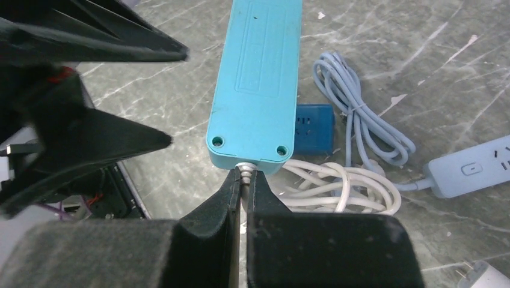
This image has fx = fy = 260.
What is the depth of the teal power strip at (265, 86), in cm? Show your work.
True size ≈ 5.0 cm
Edges: (216, 83), (297, 88)
Size in pixels = sqrt((297 - 216)^2 + (88 - 83)^2) = 81 px
Depth = focal length * true size / size in pixels = 260 * 5.0 / 81 = 16.0 cm
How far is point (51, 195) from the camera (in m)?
0.387
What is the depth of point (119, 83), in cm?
52.9
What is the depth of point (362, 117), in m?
0.352
